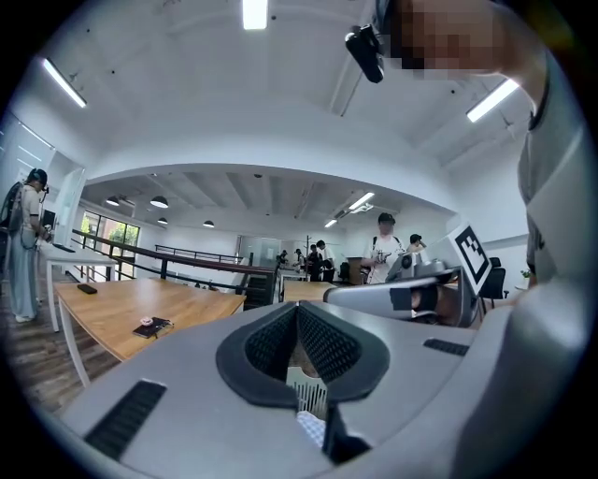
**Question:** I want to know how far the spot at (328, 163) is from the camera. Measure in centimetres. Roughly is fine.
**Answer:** 165

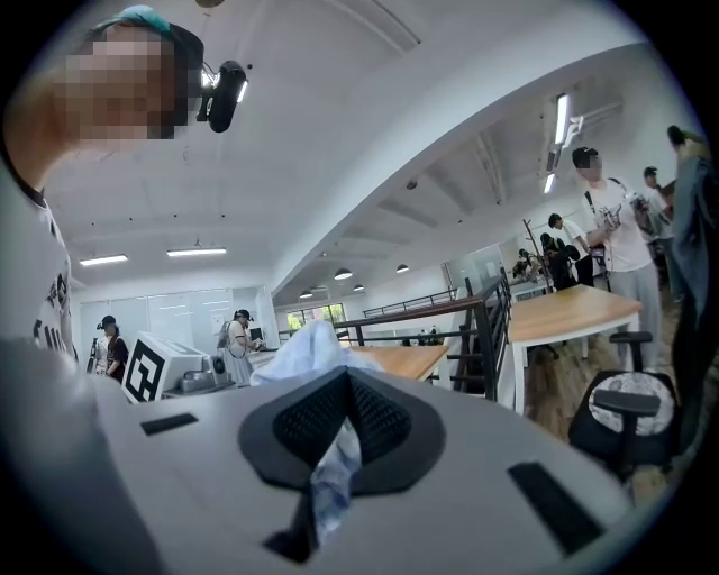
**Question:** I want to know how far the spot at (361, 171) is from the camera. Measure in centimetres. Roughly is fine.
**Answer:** 161

